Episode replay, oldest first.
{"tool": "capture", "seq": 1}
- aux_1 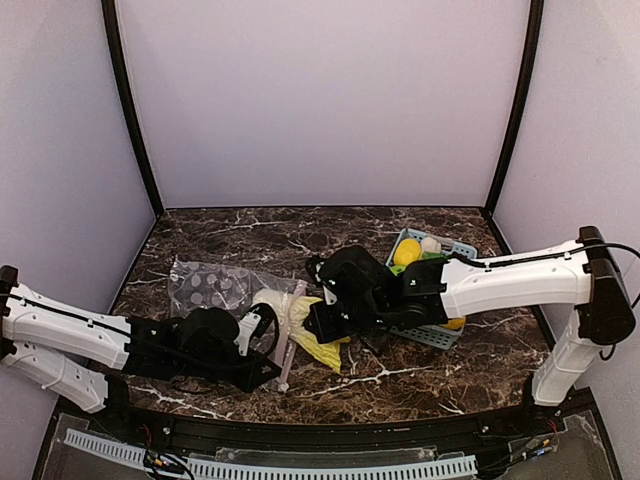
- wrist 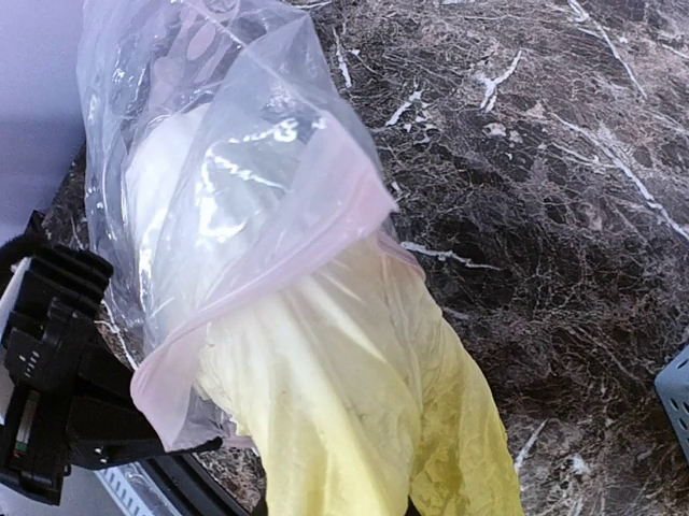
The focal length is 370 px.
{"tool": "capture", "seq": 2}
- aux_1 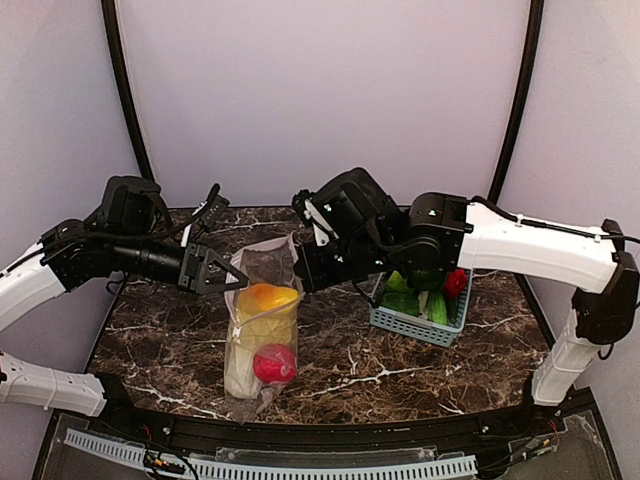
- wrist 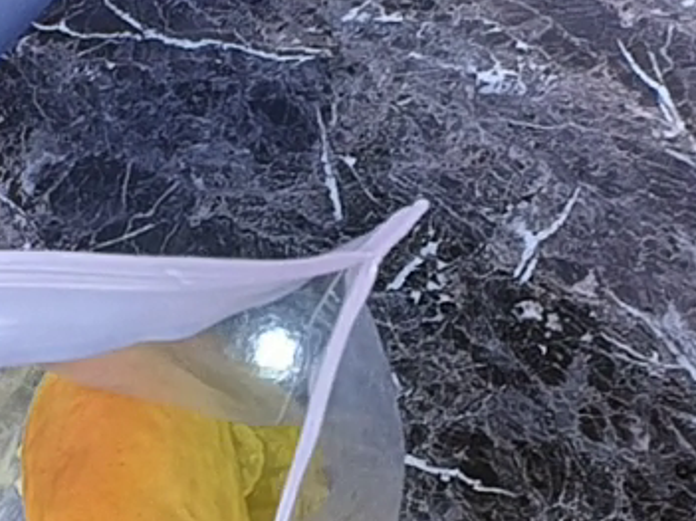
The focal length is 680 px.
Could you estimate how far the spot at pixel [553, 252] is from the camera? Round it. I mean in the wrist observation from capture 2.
Somewhere near 37 centimeters.
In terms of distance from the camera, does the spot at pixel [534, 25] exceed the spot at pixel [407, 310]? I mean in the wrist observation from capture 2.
yep
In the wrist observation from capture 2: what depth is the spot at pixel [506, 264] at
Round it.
I'd estimate 38 centimeters.
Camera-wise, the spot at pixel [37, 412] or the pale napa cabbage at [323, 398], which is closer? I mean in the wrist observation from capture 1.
Looks like the pale napa cabbage at [323, 398].
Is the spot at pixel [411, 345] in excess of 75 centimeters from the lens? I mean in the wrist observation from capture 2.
nope
